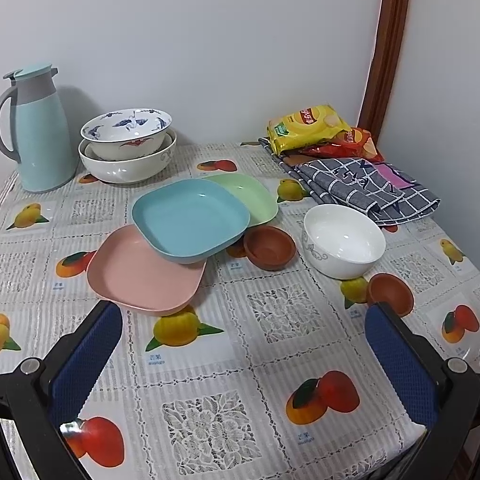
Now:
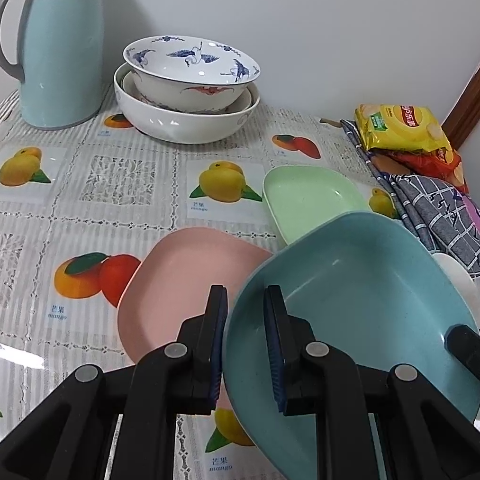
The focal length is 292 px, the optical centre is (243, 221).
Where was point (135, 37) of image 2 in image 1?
[87, 119]
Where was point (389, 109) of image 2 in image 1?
[290, 117]
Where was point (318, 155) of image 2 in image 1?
[234, 168]
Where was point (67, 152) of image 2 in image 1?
[57, 202]
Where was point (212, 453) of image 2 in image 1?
[150, 351]
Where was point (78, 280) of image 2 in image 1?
[70, 267]
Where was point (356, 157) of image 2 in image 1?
[271, 162]
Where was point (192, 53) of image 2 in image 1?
[130, 121]
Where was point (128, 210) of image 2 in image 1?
[99, 226]
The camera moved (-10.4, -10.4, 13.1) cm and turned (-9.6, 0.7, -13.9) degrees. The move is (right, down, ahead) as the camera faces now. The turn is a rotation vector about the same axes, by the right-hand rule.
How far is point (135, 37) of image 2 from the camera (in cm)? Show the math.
In image 1: (87, 119)
Lens distortion: too large to triangulate
Estimated depth ≈ 37.1 cm
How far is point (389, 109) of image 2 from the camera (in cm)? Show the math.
In image 1: (290, 117)
Lens distortion: too large to triangulate
Estimated depth ≈ 47.3 cm
